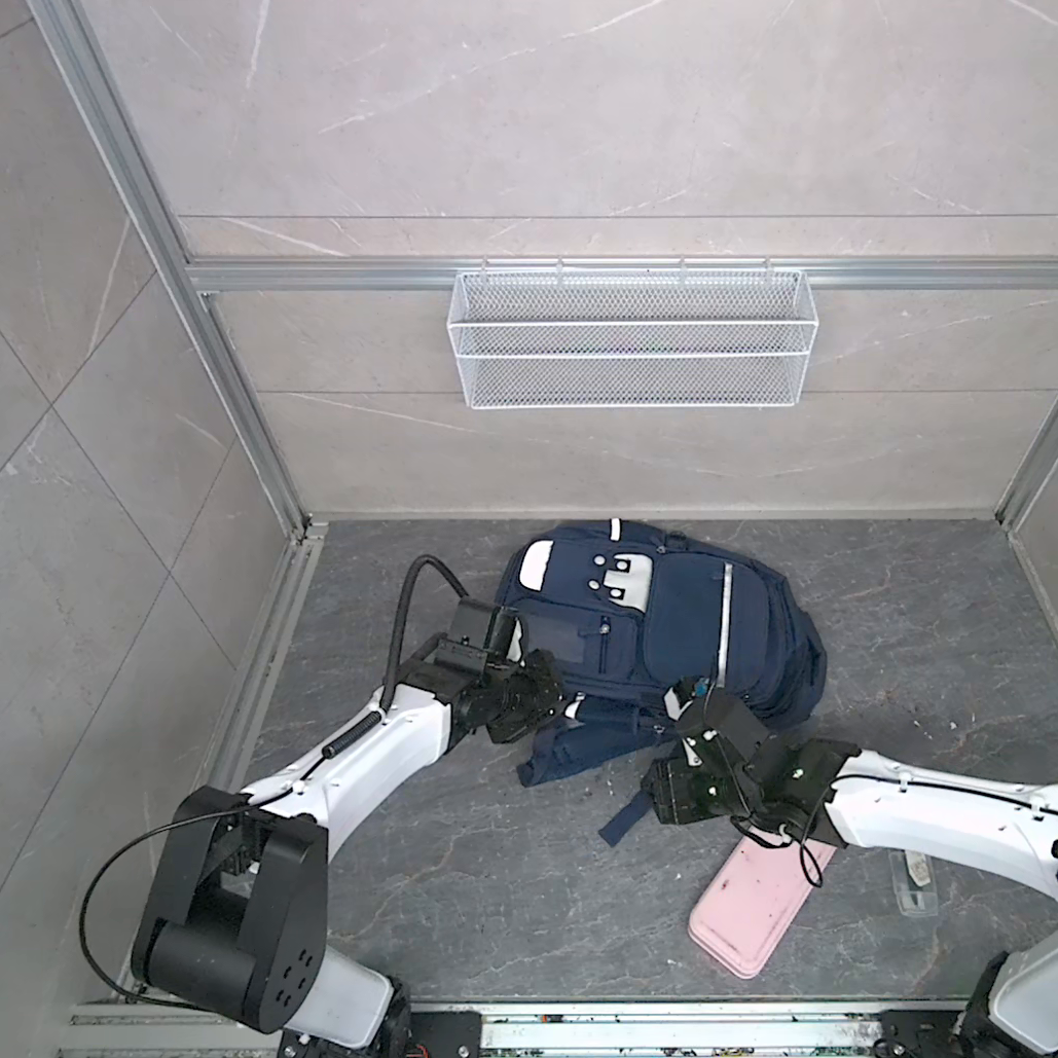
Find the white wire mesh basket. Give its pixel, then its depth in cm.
(515, 352), 95.6 cm
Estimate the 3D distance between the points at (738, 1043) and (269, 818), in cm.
55.5
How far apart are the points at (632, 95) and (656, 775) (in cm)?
72.1
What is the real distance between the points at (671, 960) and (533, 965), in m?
0.150
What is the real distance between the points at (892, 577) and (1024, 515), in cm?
28.2
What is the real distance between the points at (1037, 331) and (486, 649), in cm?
85.7
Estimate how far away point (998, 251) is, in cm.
93.4
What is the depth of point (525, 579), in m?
1.050
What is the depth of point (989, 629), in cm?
109.5
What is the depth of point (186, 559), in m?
0.959
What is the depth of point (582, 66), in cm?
77.0
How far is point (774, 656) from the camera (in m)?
0.988
